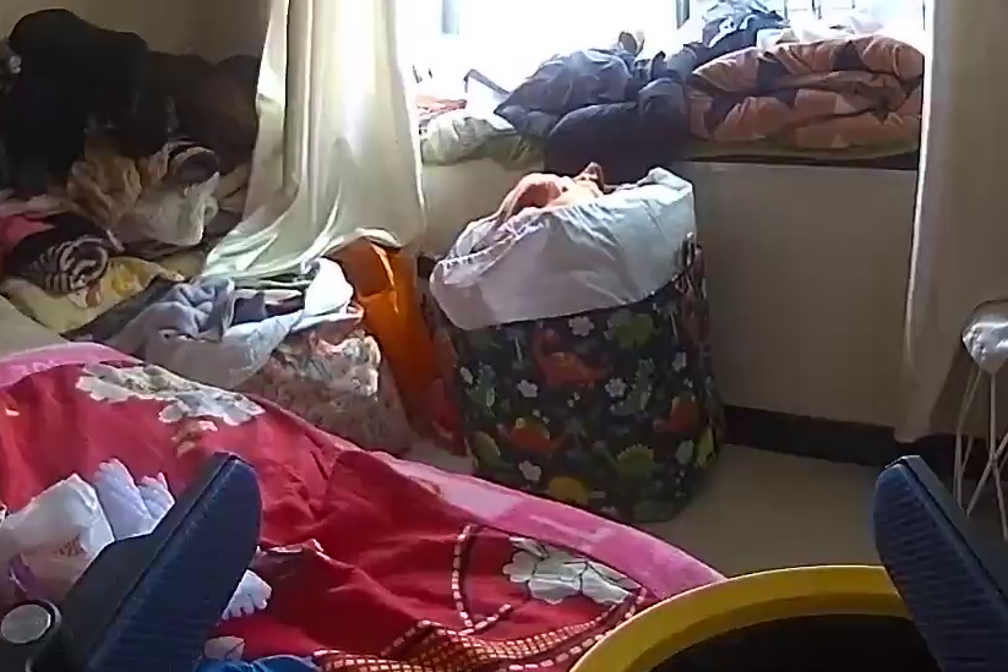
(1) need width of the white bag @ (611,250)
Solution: Approx. 0.18 metres.
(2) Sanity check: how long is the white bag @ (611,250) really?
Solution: Approx. 0.50 metres.
